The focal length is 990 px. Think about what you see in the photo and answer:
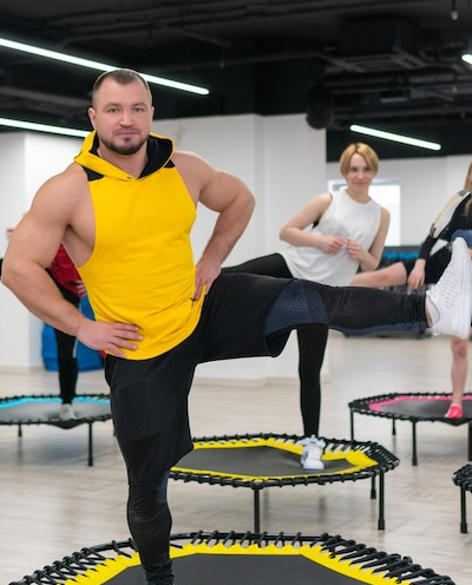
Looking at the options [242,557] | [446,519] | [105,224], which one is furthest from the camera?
[446,519]

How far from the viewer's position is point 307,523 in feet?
14.9

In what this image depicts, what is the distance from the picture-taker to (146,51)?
10864 mm

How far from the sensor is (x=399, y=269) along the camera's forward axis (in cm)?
457

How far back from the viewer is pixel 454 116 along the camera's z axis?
51.3 ft

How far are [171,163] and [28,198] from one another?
8470mm

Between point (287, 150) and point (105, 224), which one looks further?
point (287, 150)

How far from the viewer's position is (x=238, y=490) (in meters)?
5.32

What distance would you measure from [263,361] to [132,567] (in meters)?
6.57

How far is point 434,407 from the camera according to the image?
6022 millimetres

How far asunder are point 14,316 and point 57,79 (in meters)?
2.70

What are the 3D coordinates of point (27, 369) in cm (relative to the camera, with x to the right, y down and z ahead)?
(-231, 86, 1101)

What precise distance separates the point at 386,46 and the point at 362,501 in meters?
5.62

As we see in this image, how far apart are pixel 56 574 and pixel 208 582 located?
472mm

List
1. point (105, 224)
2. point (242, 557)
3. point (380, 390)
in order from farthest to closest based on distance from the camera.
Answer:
point (380, 390), point (242, 557), point (105, 224)

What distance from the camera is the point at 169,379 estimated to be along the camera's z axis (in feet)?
8.72

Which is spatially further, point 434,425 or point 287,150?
point 287,150

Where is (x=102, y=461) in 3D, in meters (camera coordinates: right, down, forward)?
(-0.82, 1.03, 6.01)

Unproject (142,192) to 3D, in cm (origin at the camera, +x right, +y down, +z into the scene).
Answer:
(-25, -26, 261)

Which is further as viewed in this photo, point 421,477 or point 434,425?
point 434,425

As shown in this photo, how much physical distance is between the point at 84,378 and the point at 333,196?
6272 mm

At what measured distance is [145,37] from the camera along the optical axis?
34.0 ft

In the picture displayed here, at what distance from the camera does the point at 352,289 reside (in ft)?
9.13
